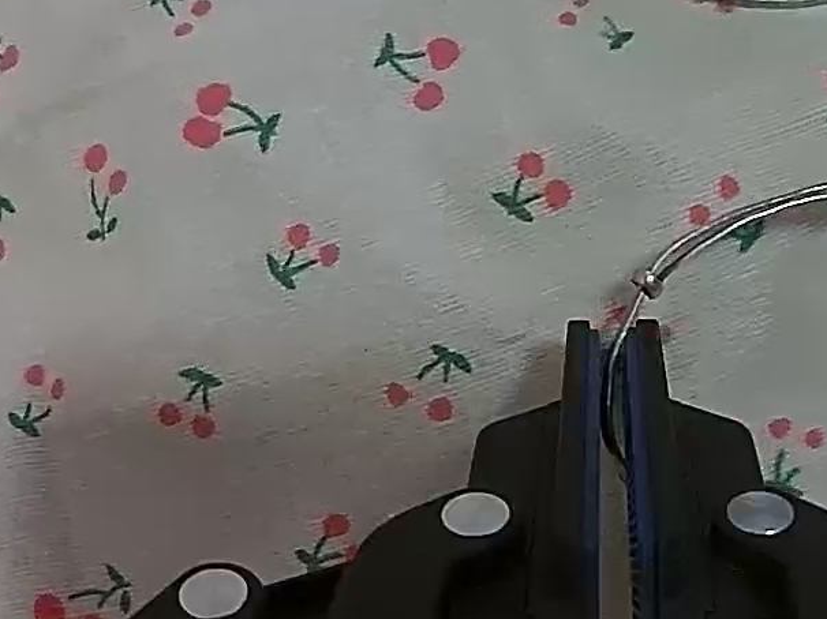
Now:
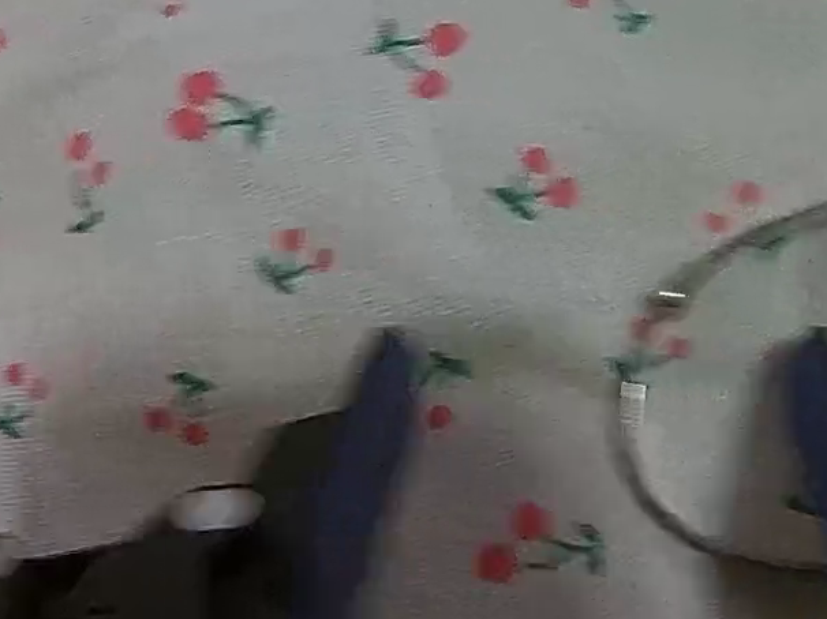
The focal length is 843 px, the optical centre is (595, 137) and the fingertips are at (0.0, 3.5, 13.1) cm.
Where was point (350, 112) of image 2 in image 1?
[351, 123]
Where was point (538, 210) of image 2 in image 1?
[532, 211]
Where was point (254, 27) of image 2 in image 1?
[260, 45]
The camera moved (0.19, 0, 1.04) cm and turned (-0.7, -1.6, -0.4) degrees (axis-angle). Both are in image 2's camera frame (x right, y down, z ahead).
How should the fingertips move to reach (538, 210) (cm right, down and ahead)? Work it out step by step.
Match in image 1: (532, 211)
Lens distortion: small
Without the rotation = (532, 211) rotated by (0.7, 1.6, 0.4) degrees = (555, 200)
Parallax in x = 555 - 538 = 17 px
Pixels from centre = 555 - 595 = -40 px
Depth = (focal length · move right - pixels from centre · move ahead) / parallax = (843 · 0.19 - (-40) · 1.04) / 17 = (160.17 - (-41.6)) / 17 = 201.77 / 17 = 11.9 cm
Right of the camera = (x - centre x) · depth / focal length = (538 - 595) · 11.9 / 843 = -0.8 cm
Down from the camera = (y - centre y) · depth / focal length = (210 - 137) · 11.9 / 843 = 1.0 cm
From the fingertips = (right, down, depth) - fingertips = (-0.8, 1.0, 11.9) - (0.0, 3.5, 13.1) = (-0.8, -2.5, -1.2) cm
Between the fingers? no
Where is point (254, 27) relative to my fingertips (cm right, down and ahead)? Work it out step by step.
Match in image 1: (260, 45)
Lens distortion: significant, but it mostly cancels in the depth
Without the rotation = (260, 45) rotated by (0.7, 1.6, 0.4) degrees = (287, 33)
Parallax in x = 287 - 254 = 33 px
Pixels from centre = 287 - 595 = -308 px
Depth = (focal length · move right - pixels from centre · move ahead) / parallax = (843 · 0.19 - (-308) · 1.04) / 33 = (160.17 - (-320.32)) / 33 = 480.49 / 33 = 14.6 cm
Right of the camera ≈ -6.3 cm
Down from the camera ≈ -2.0 cm
From the fingertips = (right, down, depth) - fingertips = (-6.3, -2.0, 14.6) - (0.0, 3.5, 13.1) = (-6.3, -5.5, 1.5) cm
Between the fingers? no
